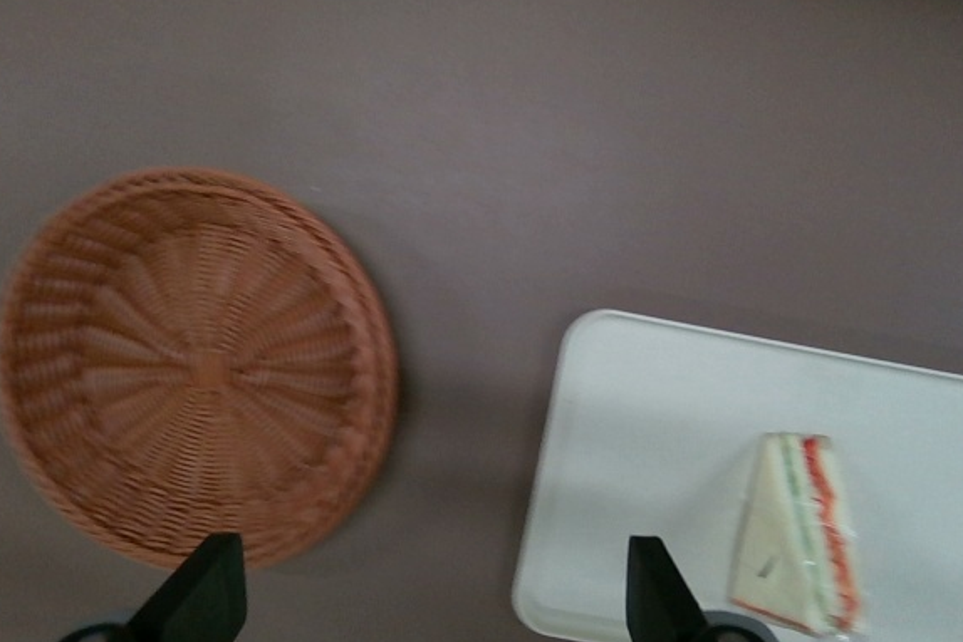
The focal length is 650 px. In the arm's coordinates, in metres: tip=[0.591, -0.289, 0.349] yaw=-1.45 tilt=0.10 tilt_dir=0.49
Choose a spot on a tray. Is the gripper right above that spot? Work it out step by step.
Tray: at (635, 460)
Where the gripper would land: (488, 371)
Error right in the image ~ 0.114 m
Error up in the image ~ -0.071 m
Image right, in the arm's axes = (cos(yaw), sin(yaw)) = (cos(-1.45), sin(-1.45)) = (0.121, -0.993)
Image up, in the arm's axes = (-sin(yaw), cos(yaw)) = (0.993, 0.121)
Move = error right * image right + error up * image up = 0.114 * (0.121, -0.993) + (-0.071) * (0.993, 0.121) = (-0.057, -0.122) m
Goal = tip + move = (0.591, -0.289) + (-0.057, -0.122) = (0.534, -0.411) m
Length of the move = sqrt((-0.057)**2 + (-0.122)**2) = 0.135 m
Lined up (within 0.02 m)? 0.135 >= 0.02, so no
